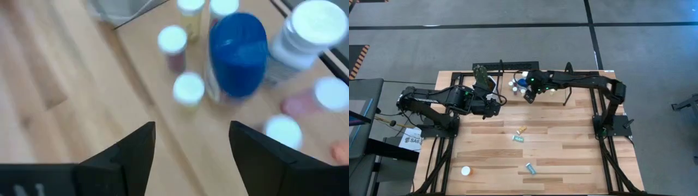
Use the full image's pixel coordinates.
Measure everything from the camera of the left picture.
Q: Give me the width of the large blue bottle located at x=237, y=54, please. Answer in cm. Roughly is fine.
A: approx. 4 cm
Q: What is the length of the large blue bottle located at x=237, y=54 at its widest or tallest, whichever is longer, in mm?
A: approx. 62 mm
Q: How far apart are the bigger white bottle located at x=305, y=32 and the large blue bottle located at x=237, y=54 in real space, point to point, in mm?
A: approx. 54 mm
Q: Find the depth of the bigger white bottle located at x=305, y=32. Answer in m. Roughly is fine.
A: approx. 0.13 m
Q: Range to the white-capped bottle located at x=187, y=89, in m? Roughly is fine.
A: approx. 0.15 m
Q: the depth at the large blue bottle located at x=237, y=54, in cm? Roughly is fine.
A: approx. 12 cm
